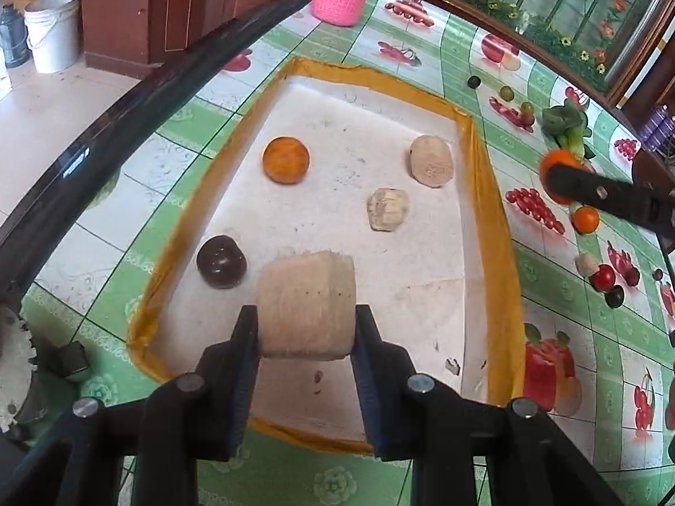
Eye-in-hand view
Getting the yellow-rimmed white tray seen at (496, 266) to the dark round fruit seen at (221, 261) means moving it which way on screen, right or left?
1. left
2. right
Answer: 1. left
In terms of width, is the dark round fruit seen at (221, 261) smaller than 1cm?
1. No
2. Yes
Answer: 1. No
